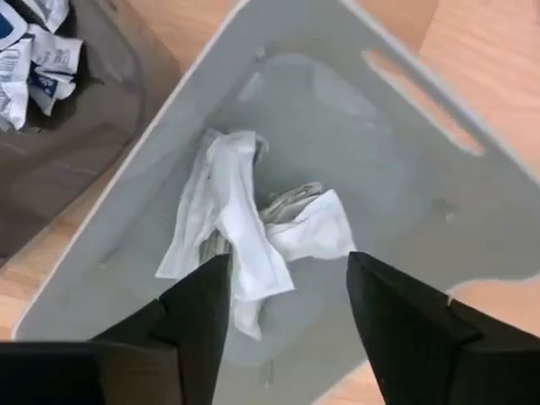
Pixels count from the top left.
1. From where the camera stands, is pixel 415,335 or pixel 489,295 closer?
pixel 415,335
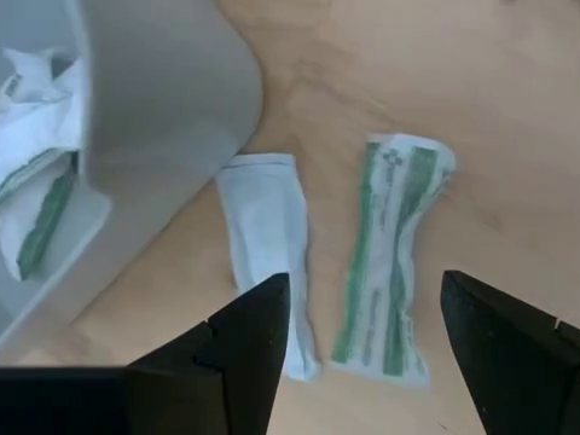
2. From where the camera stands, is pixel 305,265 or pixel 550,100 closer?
pixel 550,100
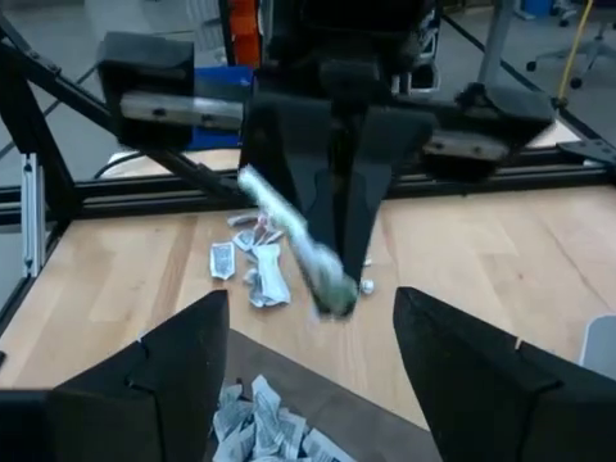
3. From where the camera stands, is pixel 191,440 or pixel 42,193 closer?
pixel 191,440
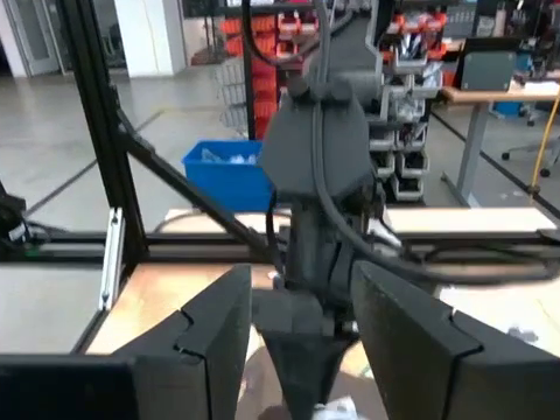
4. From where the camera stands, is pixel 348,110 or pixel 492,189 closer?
pixel 348,110
